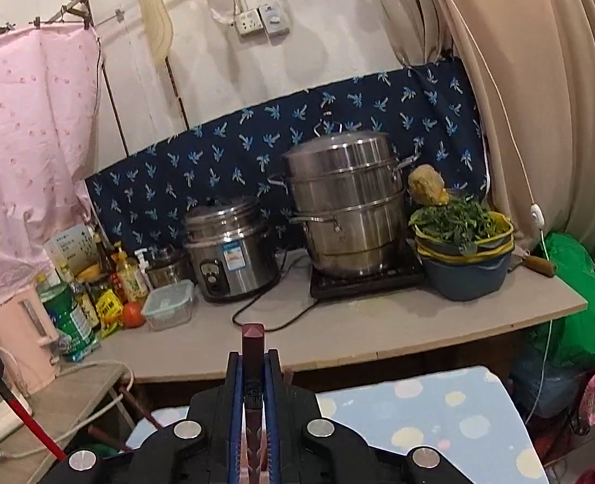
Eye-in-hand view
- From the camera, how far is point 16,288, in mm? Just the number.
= 768
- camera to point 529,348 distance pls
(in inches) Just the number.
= 28.6
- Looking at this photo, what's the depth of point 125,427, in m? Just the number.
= 0.699
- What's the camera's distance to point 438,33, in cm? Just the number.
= 90.0
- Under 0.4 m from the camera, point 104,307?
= Nope
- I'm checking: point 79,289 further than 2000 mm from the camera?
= Nope
